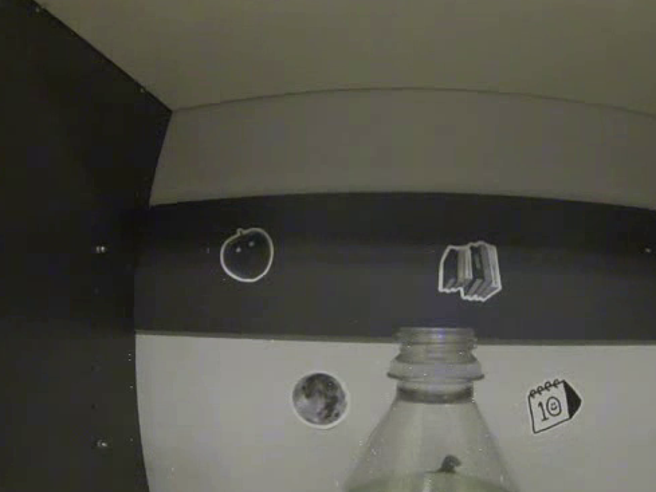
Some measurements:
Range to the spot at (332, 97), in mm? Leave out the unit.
336
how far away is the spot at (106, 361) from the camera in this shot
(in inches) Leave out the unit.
11.0
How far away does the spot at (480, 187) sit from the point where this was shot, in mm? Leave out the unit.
294
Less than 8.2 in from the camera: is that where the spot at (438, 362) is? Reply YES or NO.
YES
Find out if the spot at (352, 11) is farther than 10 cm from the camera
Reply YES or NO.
YES
